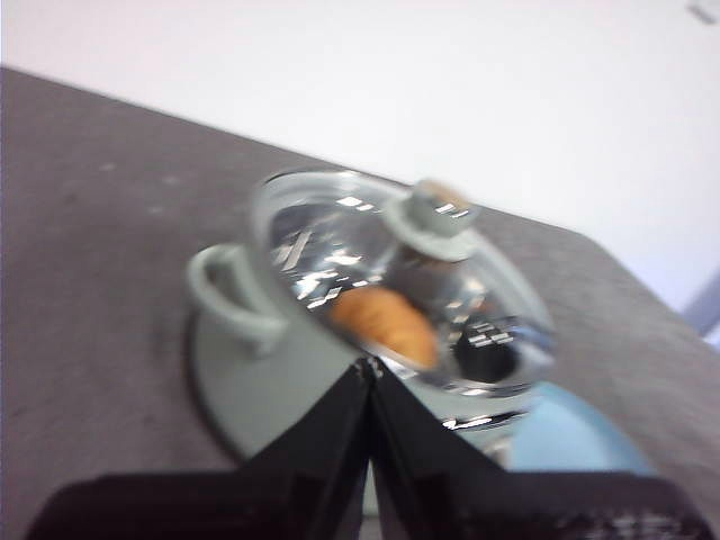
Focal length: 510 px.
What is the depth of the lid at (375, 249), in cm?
36.0
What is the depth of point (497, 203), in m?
1.06
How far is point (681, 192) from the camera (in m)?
1.22
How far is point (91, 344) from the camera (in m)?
0.36
